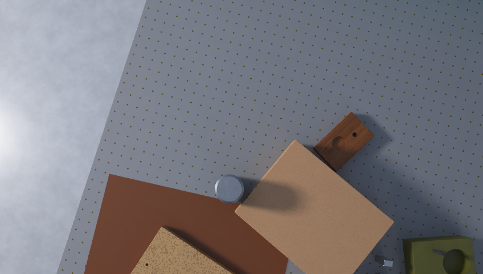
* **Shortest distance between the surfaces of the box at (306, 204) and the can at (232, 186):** 0.01 m
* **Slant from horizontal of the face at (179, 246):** 0°
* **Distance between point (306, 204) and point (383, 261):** 0.19 m
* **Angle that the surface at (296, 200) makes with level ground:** 0°
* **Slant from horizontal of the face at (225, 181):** 1°
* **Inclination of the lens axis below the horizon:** 84°
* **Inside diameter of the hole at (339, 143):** 0.03 m
